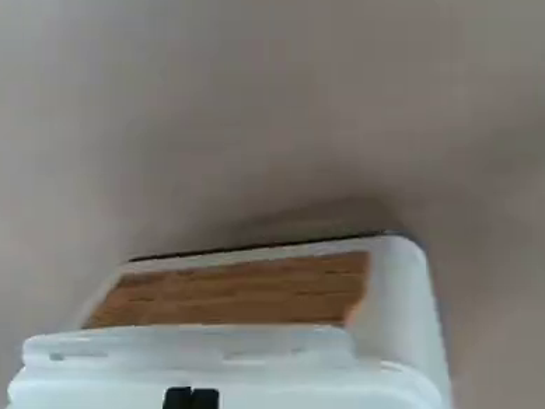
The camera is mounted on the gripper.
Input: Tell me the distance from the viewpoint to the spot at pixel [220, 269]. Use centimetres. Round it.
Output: 31 cm
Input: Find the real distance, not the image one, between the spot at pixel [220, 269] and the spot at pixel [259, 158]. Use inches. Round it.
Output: 3 in
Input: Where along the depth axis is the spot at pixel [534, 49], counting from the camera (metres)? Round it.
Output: 0.24 m
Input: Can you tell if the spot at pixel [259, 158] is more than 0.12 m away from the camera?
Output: yes
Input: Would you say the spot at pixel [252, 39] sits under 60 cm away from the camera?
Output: yes
